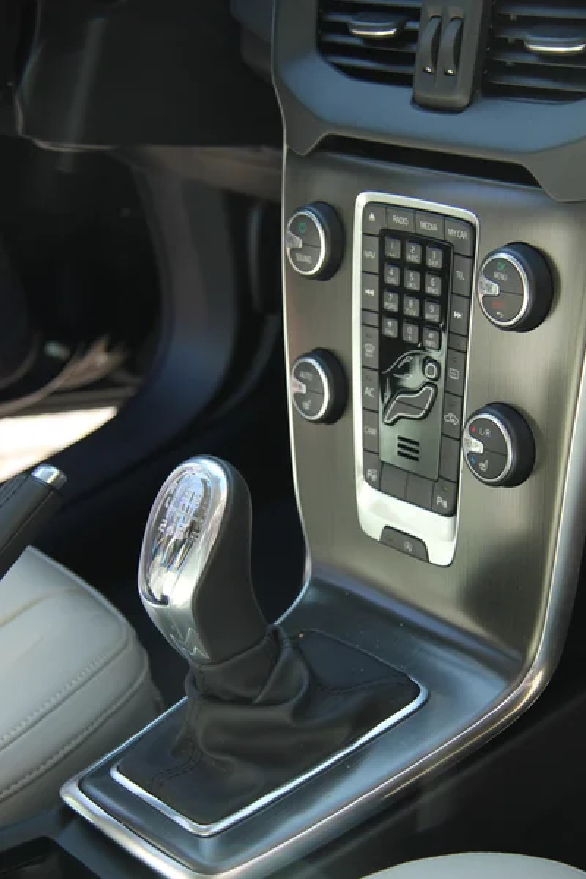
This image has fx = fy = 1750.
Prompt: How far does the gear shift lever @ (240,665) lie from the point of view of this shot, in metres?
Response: 0.788 metres

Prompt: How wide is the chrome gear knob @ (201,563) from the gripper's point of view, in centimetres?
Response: 4.9 centimetres

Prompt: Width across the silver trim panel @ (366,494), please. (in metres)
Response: 0.056 metres

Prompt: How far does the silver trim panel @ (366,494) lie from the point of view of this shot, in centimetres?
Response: 89.2 centimetres

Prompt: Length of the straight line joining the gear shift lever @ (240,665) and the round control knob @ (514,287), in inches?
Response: 8.2 inches

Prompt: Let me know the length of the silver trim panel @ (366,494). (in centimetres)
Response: 18.5 centimetres

